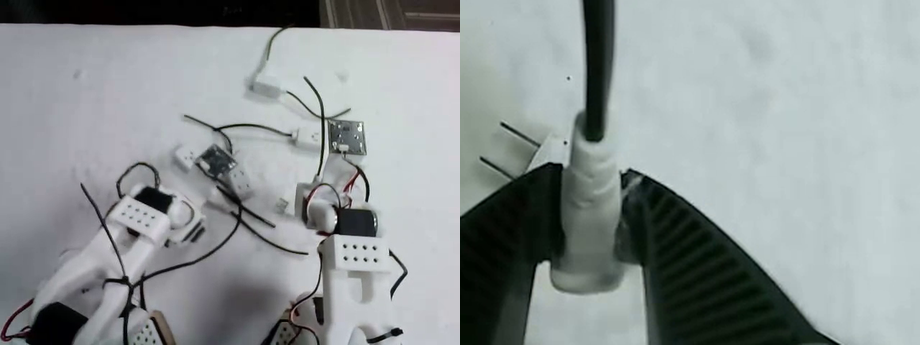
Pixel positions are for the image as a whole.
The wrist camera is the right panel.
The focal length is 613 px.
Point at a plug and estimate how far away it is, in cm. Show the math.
Location: (583, 242)
Opposite edges: (560, 204), (621, 204)
Size in pixels = 621 − 560 = 61 px
True size ≈ 1.2 cm
Distance from the camera = focal length × true size / size in pixels = 613 × 1.2 / 61 = 12.1 cm
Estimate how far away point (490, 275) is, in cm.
9.9
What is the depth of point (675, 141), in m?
0.196
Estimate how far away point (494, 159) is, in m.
0.198
